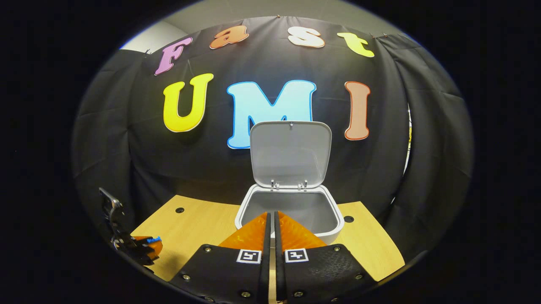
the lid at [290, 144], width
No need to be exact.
191 mm
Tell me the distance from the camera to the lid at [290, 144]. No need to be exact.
304 mm
